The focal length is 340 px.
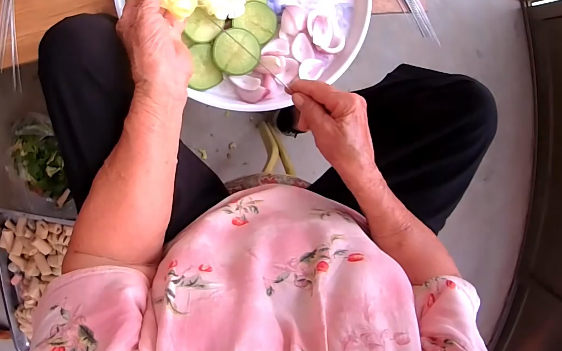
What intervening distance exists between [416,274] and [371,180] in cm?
12.4

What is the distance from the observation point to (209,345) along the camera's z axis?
215mm

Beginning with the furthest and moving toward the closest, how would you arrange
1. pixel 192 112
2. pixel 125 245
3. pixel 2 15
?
pixel 192 112
pixel 2 15
pixel 125 245

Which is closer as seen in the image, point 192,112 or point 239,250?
point 239,250

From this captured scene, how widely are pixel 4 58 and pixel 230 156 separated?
0.522 m

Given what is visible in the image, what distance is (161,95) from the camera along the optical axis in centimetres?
28.6

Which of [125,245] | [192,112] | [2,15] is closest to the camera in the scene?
[125,245]

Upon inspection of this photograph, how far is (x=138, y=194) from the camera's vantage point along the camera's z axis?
283 millimetres

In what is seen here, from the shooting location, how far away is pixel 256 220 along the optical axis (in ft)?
1.176

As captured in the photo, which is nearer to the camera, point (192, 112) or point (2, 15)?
point (2, 15)

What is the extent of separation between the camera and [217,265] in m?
0.289

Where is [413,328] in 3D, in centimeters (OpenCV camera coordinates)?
(11.1, 12.0, 23.4)

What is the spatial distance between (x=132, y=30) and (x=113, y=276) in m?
0.226

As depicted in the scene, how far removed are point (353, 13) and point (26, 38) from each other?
1.586 feet

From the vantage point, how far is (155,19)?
10.84 inches

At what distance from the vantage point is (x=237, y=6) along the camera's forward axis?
38.9cm

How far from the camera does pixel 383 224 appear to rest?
1.179ft

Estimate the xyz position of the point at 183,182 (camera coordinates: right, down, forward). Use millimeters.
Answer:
(-108, 9, 369)

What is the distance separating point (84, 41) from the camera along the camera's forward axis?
10.59 inches

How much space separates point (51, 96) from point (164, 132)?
0.124 metres

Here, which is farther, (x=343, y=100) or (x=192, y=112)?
(x=192, y=112)

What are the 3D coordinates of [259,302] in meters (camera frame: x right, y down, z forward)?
(-0.011, 0.100, 0.255)

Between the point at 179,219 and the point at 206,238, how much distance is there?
0.198 ft
